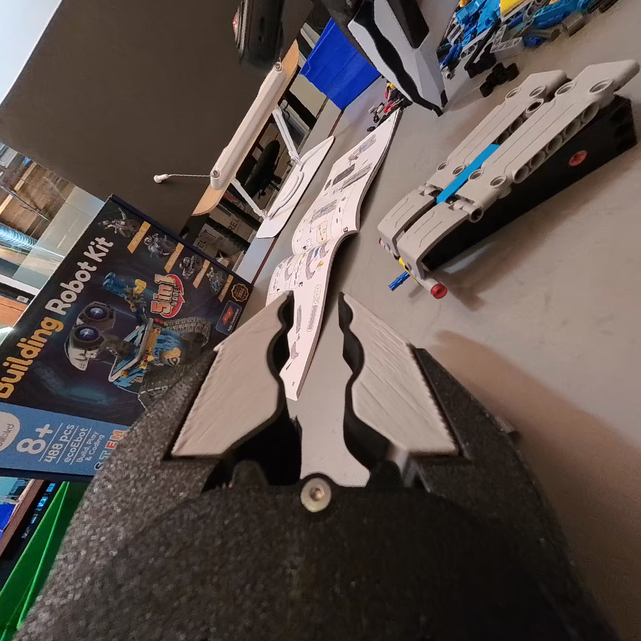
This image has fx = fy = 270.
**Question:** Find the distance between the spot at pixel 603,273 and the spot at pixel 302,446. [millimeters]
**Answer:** 196 mm

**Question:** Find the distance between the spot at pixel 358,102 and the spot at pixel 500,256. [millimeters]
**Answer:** 510 mm

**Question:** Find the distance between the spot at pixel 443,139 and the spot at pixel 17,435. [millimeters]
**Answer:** 513 mm

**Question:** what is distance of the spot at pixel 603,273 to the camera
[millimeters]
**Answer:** 112 mm

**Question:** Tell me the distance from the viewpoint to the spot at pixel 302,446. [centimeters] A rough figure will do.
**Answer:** 20 cm

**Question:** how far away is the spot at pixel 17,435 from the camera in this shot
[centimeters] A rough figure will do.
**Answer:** 28 cm

